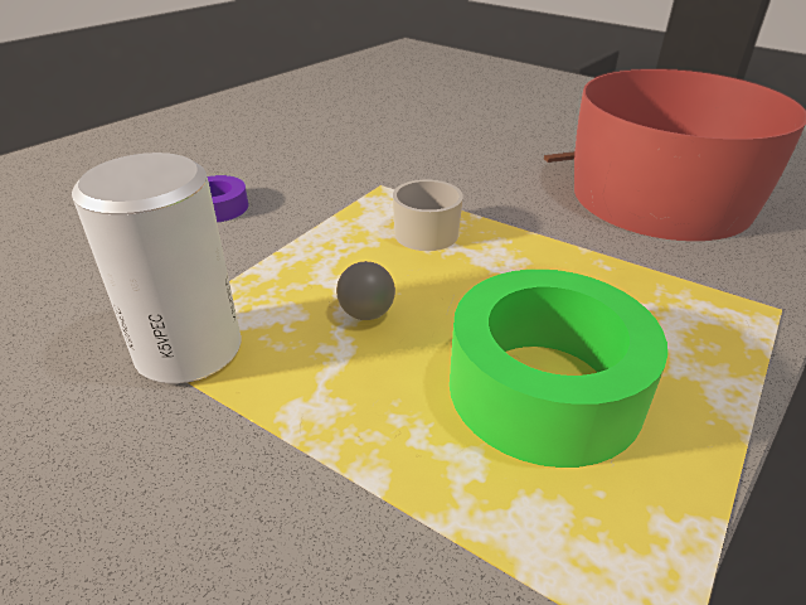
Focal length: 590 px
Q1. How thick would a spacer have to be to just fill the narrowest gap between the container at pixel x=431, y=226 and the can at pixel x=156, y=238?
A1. 15.5 cm

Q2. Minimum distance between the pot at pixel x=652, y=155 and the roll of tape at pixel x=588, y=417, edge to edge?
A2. 15.4 cm

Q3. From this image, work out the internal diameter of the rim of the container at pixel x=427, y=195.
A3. 5.0 cm

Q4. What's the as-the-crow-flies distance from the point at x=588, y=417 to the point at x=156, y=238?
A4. 23.0 cm

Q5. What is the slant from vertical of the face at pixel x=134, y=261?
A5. 0 degrees

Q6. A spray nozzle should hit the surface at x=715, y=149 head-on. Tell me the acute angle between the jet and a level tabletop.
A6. 0 degrees

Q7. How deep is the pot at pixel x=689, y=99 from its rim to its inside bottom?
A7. 8.9 cm

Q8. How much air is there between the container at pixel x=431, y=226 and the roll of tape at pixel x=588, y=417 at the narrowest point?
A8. 10.6 cm

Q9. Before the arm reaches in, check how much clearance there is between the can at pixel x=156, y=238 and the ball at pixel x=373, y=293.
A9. 6.6 cm

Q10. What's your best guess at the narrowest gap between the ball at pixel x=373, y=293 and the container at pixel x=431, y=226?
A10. 7.0 cm

